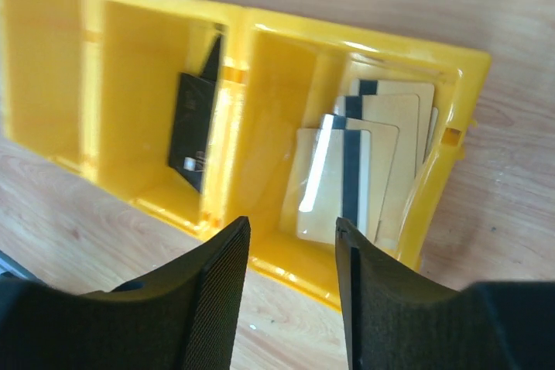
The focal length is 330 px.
Question: If the end effector travels 3.7 inches straight along where it's pointed, does it stop short of the yellow tray seen at x=97, y=53?
A. No
B. Yes
Answer: B. Yes

Question: Q: lateral offset of the yellow tray seen at x=97, y=53 from the end effector's fingertips.
A. left 5 inches
B. right 5 inches
Answer: A. left 5 inches

